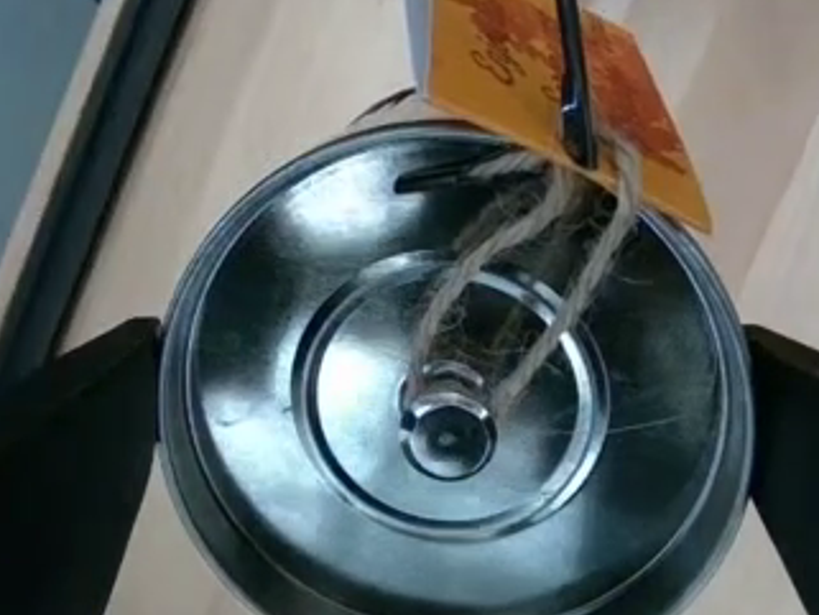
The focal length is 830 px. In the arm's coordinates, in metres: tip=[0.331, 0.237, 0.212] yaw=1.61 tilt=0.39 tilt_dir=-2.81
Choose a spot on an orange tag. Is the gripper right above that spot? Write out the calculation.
Orange tag: at (496, 37)
Spot straight below the gripper: (440, 359)
Gap right in the image ≈ 0.007 m
Gap up in the image ≈ 0.040 m
Image right, in the arm's axes = (cos(yaw), sin(yaw)) = (cos(1.61), sin(1.61)) = (-0.039, 0.999)
Image up, in the arm's axes = (-sin(yaw), cos(yaw)) = (-0.999, -0.039)
Move = gap right * image right + gap up * image up = 0.007 * (-0.039, 0.999) + 0.040 * (-0.999, -0.039) = (-0.040, 0.005) m
Goal = tip + move = (0.331, 0.237) + (-0.040, 0.005) = (0.291, 0.242) m
Distance to move = sqrt((-0.040)^2 + 0.005^2) = 0.040 m
Lined up (within 0.02 m)? 0.040 >= 0.02, so no
